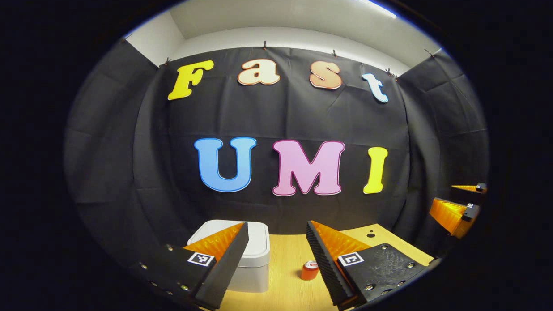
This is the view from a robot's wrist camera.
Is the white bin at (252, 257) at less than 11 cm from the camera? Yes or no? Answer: no
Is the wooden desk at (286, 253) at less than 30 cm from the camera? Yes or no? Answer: no
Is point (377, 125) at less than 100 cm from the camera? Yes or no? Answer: yes
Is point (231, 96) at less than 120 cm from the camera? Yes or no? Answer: yes
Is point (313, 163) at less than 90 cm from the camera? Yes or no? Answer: yes
